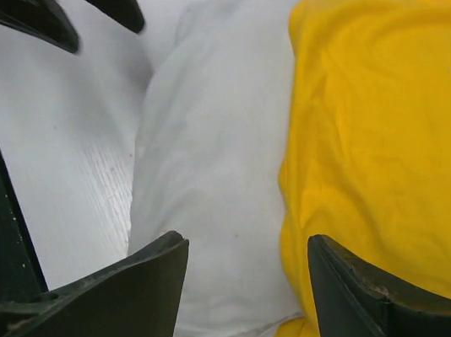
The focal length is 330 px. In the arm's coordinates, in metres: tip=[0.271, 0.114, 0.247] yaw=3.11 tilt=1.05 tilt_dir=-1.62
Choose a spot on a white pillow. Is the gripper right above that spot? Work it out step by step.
White pillow: pixel (212, 138)
Spot straight below the gripper: (245, 246)
Error right in the image ≈ -0.024 m
Error up in the image ≈ 0.075 m
Image right, in the arm's axes = (cos(yaw), sin(yaw)) = (cos(3.11), sin(3.11)) = (-1.000, 0.032)
Image up, in the arm's axes = (-sin(yaw), cos(yaw)) = (-0.032, -1.000)
Move = error right × image right + error up × image up = -0.024 × (-1.000, 0.032) + 0.075 × (-0.032, -1.000) = (0.022, -0.076) m
New position = tip + move = (0.271, 0.114) + (0.022, -0.076) = (0.293, 0.038) m
Distance to move = √(0.022² + (-0.076)²) = 0.079 m
Lined up (within 0.02 m)? 0.079 ≥ 0.02, so no
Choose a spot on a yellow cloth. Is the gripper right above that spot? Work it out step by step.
Yellow cloth: pixel (403, 167)
Spot straight below the gripper: (245, 246)
Error right in the image ≈ 0.103 m
Error up in the image ≈ 0.051 m
Image right, in the arm's axes = (cos(yaw), sin(yaw)) = (cos(3.11), sin(3.11)) = (-1.000, 0.032)
Image up, in the arm's axes = (-sin(yaw), cos(yaw)) = (-0.032, -1.000)
Move = error right × image right + error up × image up = 0.103 × (-1.000, 0.032) + 0.051 × (-0.032, -1.000) = (-0.105, -0.048) m
New position = tip + move = (0.271, 0.114) + (-0.105, -0.048) = (0.166, 0.066) m
Distance to move = √((-0.105)² + (-0.048)²) = 0.115 m
Lined up (within 0.02 m)? 0.115 ≥ 0.02, so no
